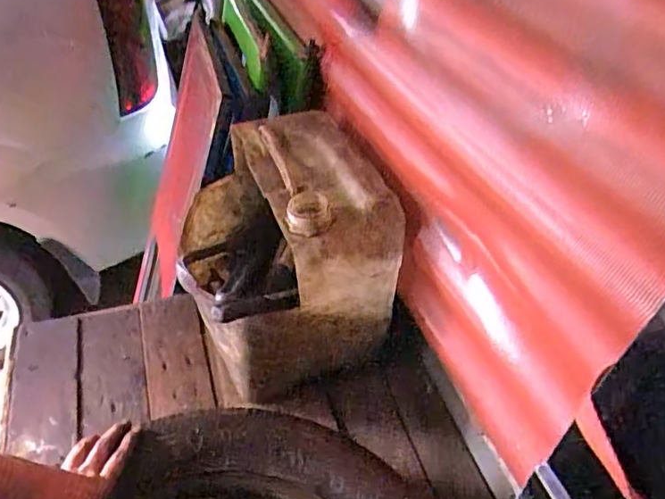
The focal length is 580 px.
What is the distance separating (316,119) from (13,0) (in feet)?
3.049

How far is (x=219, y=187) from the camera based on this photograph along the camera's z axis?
89.4 cm

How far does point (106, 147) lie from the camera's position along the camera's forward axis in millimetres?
1453

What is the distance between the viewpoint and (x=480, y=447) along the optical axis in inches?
28.66

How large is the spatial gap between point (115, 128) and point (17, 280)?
48.3 cm

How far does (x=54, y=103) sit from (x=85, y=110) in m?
0.072

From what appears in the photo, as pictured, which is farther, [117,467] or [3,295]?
[3,295]

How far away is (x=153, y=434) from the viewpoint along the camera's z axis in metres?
0.634

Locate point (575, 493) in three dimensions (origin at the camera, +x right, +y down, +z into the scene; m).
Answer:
(0.174, 0.176, 0.433)

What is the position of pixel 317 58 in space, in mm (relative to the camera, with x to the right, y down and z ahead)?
(-24, -295, 905)

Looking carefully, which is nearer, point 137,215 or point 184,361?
point 184,361

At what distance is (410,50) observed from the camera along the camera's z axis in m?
0.675

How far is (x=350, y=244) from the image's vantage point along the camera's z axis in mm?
703

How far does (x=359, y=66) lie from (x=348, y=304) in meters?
0.313

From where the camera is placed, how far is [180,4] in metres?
2.226

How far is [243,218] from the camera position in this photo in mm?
926

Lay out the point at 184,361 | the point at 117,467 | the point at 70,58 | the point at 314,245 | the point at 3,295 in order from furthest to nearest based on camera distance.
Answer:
the point at 3,295, the point at 70,58, the point at 184,361, the point at 314,245, the point at 117,467

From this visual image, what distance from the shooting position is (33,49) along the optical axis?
1347 millimetres

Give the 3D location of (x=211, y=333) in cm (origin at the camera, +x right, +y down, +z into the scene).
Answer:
(-16.9, 11.7, 79.8)

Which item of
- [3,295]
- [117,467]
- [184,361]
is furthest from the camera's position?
[3,295]

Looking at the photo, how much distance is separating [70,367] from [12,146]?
77.3 centimetres

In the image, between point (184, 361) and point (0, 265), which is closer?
point (184, 361)

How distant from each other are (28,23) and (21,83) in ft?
0.474
